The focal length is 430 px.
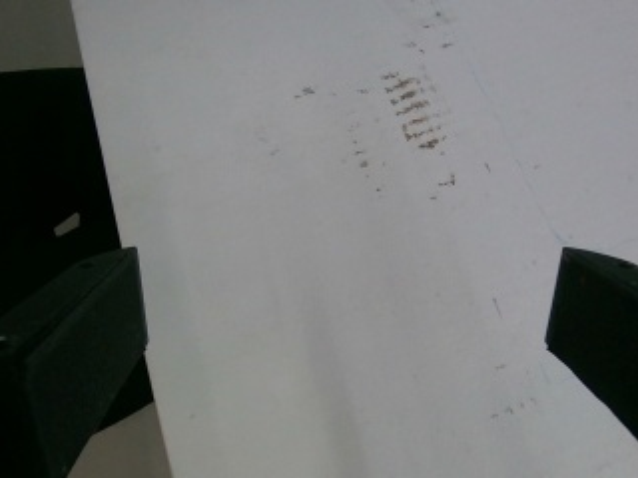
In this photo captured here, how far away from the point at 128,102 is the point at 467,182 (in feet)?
0.871

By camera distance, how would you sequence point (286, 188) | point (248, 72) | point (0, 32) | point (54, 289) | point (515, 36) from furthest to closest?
point (0, 32)
point (515, 36)
point (248, 72)
point (286, 188)
point (54, 289)

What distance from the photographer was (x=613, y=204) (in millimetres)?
331

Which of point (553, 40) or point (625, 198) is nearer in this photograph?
point (625, 198)

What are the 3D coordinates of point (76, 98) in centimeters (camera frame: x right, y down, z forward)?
(-33.4, -19.4, 58.4)

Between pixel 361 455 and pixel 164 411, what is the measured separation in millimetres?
128

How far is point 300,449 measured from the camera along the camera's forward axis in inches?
10.69

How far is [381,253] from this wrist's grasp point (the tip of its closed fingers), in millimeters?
200

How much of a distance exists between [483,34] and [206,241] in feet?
0.937

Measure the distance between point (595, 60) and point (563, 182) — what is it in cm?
12.0

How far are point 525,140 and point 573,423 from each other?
0.205 meters

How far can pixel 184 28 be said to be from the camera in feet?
1.144

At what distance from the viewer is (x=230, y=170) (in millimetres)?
319

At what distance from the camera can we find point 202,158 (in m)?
0.320

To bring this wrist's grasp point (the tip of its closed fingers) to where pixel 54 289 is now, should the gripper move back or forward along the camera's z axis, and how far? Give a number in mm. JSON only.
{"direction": "back", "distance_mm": 39}

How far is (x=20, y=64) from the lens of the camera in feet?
3.463

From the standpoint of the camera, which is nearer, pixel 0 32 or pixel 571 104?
pixel 571 104

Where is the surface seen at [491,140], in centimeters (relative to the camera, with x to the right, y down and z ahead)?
(13.4, -7.7, 33.9)

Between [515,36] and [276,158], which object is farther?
[515,36]

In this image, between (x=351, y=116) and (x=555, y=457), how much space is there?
0.273 meters

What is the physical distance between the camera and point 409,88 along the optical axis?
34.7 centimetres

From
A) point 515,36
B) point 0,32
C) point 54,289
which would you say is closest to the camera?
point 54,289

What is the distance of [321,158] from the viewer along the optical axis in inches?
12.84

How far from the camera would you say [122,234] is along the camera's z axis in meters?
0.301

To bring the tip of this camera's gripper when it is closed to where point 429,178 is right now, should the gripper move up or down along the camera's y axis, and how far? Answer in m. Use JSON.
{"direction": "up", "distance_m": 0.052}

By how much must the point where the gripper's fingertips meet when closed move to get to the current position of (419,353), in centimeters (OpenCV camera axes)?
(6.2, 7.0, 17.9)

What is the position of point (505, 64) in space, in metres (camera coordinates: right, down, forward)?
(0.153, -0.144, 0.359)
